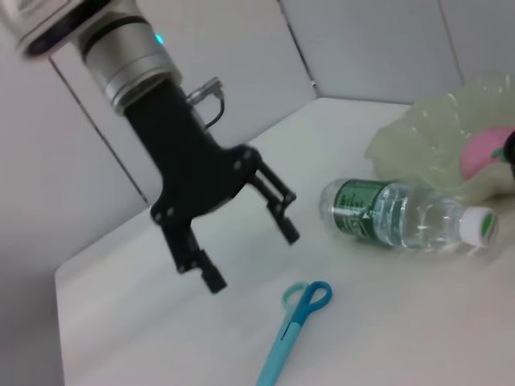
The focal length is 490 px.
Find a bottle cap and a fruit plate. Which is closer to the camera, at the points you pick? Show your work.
Bottle cap: pixel (478, 223), depth: about 39.0 cm
Fruit plate: pixel (417, 149), depth: about 57.6 cm
Comparison: 39.0 < 57.6
Closer: bottle cap
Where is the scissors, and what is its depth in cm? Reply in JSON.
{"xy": [298, 313], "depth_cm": 45.2}
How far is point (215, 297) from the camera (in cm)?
55.1
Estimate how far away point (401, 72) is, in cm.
73.0
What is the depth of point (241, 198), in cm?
75.0
